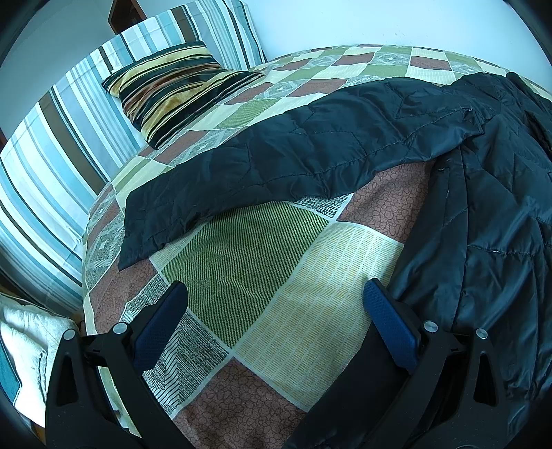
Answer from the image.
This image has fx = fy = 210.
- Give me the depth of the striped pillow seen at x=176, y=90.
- Depth: 44.7 cm.
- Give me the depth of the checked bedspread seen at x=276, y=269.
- Depth: 13.3 cm.
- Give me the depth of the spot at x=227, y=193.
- Depth: 17.0 cm.
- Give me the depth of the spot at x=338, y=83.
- Depth: 30.8 cm.
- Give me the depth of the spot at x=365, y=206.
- Depth: 14.0 cm.
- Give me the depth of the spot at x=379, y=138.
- Depth: 15.6 cm.
